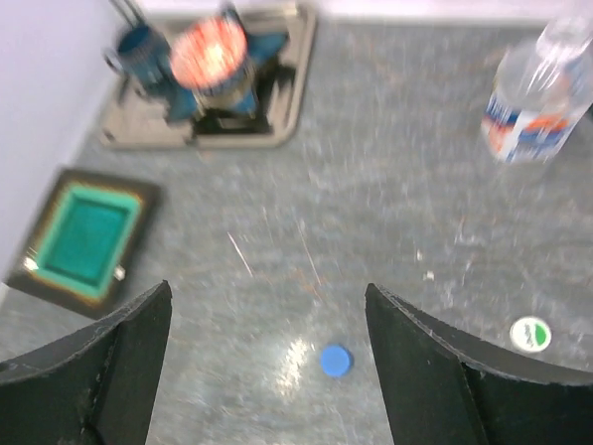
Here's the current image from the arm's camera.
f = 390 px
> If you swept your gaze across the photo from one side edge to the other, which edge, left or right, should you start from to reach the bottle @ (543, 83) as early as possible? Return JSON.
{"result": "right"}
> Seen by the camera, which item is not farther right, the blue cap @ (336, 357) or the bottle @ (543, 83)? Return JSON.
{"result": "the blue cap"}
